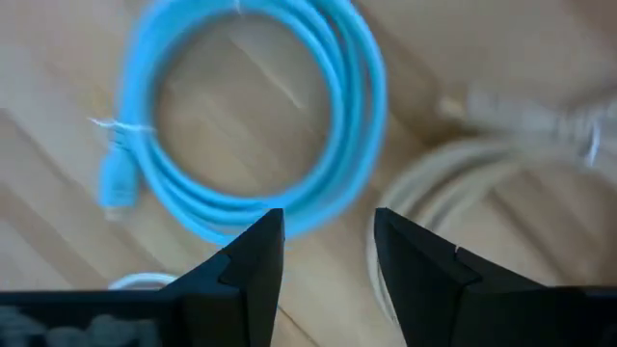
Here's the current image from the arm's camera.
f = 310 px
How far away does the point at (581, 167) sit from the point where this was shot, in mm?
The depth is 145 mm.
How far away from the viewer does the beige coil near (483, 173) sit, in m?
That's 0.153 m.
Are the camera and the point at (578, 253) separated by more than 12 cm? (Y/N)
Y
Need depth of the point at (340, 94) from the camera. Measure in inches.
5.9 in, roughly.
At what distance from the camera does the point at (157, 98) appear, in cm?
It's about 17.5 cm away.
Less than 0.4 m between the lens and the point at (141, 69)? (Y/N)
Y
